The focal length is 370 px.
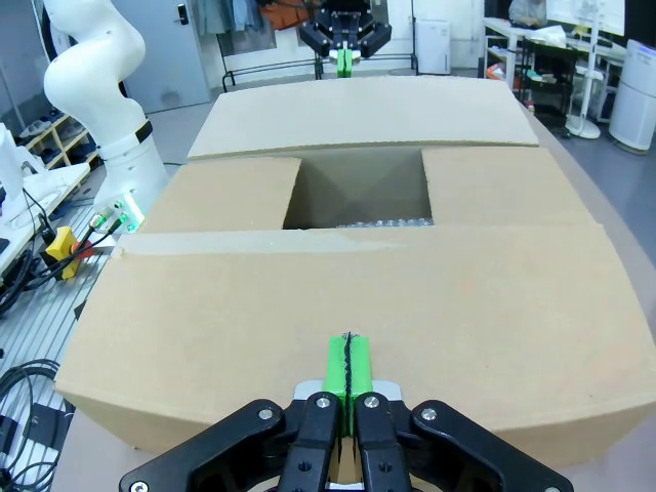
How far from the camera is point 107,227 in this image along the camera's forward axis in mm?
649

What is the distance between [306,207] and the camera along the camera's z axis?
0.376 m

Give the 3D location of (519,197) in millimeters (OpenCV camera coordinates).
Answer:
(137, -42, 243)

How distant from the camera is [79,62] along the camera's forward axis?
42.6 centimetres

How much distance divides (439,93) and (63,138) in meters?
3.356

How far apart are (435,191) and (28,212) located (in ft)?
3.246

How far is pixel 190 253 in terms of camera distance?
0.765 ft

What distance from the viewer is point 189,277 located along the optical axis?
0.718 feet

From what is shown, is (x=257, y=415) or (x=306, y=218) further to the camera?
(x=306, y=218)

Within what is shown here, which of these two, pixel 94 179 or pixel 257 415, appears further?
pixel 94 179

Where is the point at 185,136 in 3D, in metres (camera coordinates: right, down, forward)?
(-1.234, -1.009, 2.903)

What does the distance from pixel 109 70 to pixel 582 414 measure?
0.715m

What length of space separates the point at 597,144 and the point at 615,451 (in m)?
2.978

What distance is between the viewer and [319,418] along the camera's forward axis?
0.096 metres

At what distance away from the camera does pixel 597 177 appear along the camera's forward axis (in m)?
1.934

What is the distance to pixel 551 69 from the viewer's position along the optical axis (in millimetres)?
2104

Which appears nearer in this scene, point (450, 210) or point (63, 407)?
point (450, 210)
